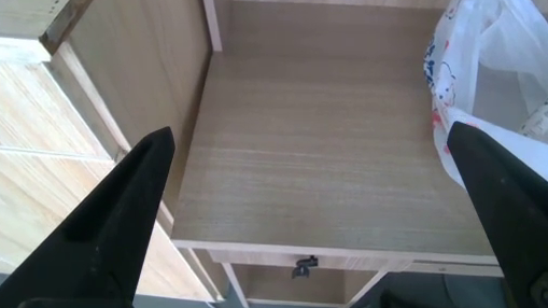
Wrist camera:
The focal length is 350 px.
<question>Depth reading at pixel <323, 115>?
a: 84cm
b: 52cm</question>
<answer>b</answer>
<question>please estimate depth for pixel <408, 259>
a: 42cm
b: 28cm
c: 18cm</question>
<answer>a</answer>
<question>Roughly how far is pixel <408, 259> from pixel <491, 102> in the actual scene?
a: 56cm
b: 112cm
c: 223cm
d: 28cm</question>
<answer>d</answer>
